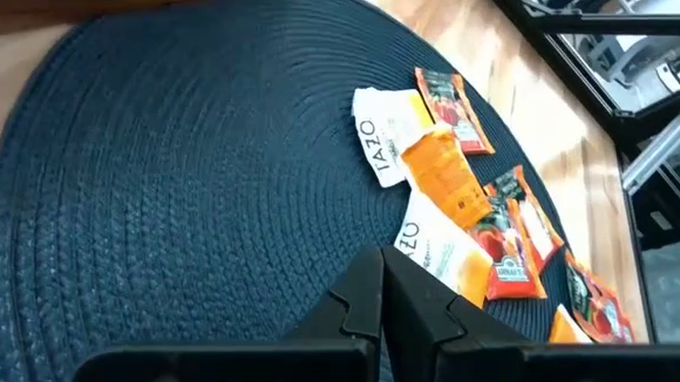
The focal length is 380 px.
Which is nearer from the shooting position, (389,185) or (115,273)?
(115,273)

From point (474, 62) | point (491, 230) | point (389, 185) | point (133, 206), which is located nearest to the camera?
point (133, 206)

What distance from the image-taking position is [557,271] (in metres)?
0.298

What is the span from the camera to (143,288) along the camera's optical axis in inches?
5.17

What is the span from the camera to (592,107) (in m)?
0.546

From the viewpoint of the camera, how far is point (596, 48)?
8.271 feet

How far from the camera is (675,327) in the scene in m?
1.717

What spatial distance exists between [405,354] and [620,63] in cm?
314.3

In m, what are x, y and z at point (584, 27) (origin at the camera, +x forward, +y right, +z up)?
(0.490, 0.321, 0.215)

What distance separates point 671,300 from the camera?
1.825 meters

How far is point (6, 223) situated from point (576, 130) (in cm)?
55.5

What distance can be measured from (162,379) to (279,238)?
13.6 centimetres

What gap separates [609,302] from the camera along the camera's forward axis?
311 millimetres

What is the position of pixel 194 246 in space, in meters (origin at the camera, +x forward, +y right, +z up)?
(0.147, -0.056, -0.022)

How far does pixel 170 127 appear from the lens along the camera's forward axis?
163 mm

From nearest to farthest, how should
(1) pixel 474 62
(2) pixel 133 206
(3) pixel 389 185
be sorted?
(2) pixel 133 206
(3) pixel 389 185
(1) pixel 474 62

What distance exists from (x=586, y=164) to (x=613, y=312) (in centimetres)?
21.0

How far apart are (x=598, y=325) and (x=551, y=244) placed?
0.232 feet

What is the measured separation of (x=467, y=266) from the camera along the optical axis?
0.227 meters

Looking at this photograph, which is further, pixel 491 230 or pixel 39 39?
pixel 491 230

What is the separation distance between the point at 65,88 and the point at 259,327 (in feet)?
0.384

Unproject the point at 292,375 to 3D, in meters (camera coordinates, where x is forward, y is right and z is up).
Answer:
(0.034, -0.004, -0.017)

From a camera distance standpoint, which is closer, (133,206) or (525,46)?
(133,206)
